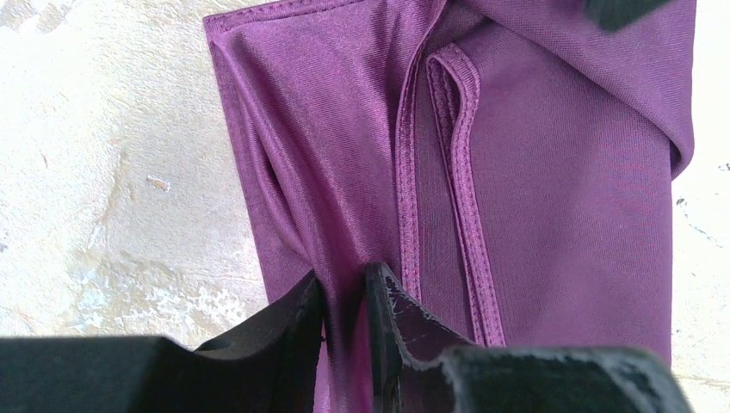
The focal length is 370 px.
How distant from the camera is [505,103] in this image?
0.134 m

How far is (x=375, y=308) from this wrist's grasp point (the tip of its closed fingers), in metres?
0.037

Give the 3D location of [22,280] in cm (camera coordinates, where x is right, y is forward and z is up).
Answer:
(-14.7, 15.5, -3.0)

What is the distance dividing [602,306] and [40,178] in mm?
230

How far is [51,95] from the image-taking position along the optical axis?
139 mm

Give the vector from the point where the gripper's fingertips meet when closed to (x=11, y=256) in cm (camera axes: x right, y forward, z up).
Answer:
(-14.2, 0.4, 0.6)

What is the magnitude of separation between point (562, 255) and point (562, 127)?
4.9 centimetres

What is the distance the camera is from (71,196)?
0.483 feet

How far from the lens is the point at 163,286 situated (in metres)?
0.155

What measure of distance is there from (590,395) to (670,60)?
0.482 ft

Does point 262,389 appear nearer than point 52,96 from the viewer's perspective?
Yes

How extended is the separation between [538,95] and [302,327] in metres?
0.114

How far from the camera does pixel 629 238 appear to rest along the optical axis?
0.462 feet

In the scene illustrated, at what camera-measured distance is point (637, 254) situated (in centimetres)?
14.2

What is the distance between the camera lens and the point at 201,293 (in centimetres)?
15.6

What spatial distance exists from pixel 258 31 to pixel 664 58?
142mm

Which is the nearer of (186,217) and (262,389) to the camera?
(262,389)

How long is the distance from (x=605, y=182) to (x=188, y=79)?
0.529 feet

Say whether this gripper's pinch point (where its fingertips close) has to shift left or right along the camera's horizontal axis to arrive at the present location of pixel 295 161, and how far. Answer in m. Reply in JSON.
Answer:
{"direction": "left", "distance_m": 0.019}

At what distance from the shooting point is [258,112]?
130 millimetres

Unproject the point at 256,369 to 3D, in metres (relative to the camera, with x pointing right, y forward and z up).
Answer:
(-0.017, 0.057, -0.025)

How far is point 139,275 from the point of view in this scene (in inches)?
6.06

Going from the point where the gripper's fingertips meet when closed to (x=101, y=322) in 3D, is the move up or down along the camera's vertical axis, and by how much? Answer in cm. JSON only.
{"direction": "down", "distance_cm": 2.4}

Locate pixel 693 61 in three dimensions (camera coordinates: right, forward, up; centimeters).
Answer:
(12.0, 13.6, 5.5)

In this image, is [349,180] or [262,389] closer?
[262,389]
